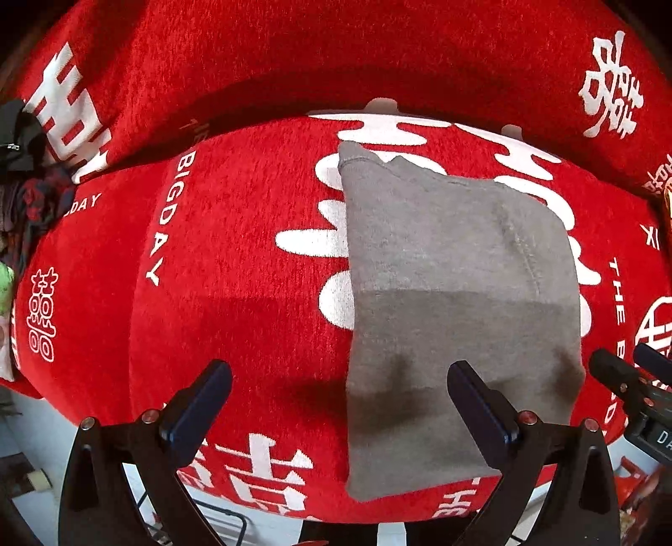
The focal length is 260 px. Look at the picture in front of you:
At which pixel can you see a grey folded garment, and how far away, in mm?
(454, 294), 164 mm

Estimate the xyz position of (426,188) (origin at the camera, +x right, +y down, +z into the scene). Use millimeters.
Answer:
(76, -84, 203)

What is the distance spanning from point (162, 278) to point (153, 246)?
0.057m

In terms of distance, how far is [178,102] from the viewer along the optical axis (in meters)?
0.206

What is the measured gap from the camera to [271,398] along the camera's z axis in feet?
0.677

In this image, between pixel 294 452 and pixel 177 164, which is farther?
pixel 177 164

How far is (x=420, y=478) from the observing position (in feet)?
0.495

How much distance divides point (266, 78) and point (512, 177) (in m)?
0.309

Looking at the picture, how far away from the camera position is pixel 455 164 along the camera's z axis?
0.818 ft

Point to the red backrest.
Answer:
(336, 55)

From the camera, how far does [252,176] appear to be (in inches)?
10.25

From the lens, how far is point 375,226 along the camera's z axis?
174 millimetres

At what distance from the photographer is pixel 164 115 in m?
0.218

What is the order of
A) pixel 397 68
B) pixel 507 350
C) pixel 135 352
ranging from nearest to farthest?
1. pixel 507 350
2. pixel 397 68
3. pixel 135 352

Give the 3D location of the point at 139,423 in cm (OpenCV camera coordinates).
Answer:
(-6.8, 4.7, 6.0)

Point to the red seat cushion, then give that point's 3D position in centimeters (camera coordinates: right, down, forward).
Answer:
(235, 269), at (-9.7, -1.6, 23.3)

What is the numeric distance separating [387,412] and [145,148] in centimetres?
44.8

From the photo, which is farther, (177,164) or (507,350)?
(177,164)

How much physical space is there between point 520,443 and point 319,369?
17.2 cm

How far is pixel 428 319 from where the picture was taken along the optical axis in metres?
0.160
